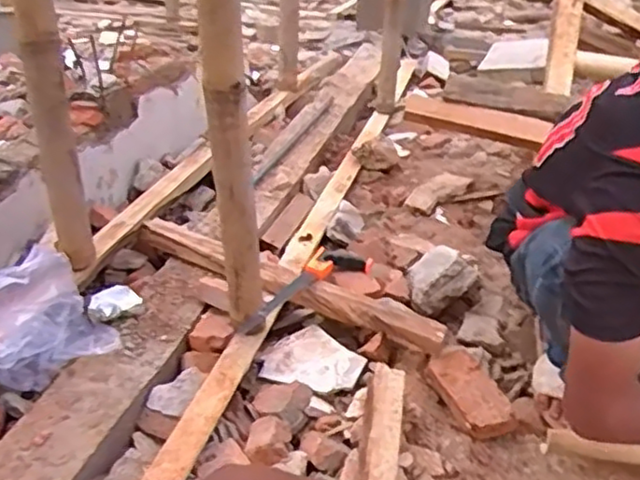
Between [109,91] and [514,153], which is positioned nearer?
[109,91]

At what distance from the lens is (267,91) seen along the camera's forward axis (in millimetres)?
2620

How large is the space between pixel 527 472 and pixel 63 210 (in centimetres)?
96.9

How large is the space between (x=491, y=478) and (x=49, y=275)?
0.892 metres

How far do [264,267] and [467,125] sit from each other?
0.681m

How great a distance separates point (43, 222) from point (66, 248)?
0.131m

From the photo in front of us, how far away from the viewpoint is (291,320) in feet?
4.663

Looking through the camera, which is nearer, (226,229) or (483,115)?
(226,229)

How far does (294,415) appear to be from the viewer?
1141 millimetres

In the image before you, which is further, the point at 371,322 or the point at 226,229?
the point at 371,322

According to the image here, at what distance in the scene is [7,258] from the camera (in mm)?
1390

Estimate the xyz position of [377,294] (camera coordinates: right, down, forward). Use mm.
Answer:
(123, 118, 1455)

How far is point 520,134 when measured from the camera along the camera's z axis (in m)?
1.714

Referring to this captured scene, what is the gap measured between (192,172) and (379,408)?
0.927m

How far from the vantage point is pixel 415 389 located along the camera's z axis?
48.95 inches

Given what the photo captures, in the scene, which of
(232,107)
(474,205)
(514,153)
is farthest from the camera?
(514,153)

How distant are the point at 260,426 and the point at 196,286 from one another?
394mm

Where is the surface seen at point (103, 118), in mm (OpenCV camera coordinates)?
(-559, -316, 1668)

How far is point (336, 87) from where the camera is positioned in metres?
2.660

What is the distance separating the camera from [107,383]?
1.172m

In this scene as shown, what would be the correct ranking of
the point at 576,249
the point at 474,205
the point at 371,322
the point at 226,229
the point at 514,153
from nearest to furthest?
1. the point at 576,249
2. the point at 226,229
3. the point at 371,322
4. the point at 474,205
5. the point at 514,153

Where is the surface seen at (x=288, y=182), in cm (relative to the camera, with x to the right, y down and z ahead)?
(-9.3, -16.6, 191.6)

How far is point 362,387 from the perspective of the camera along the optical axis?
121.7 centimetres
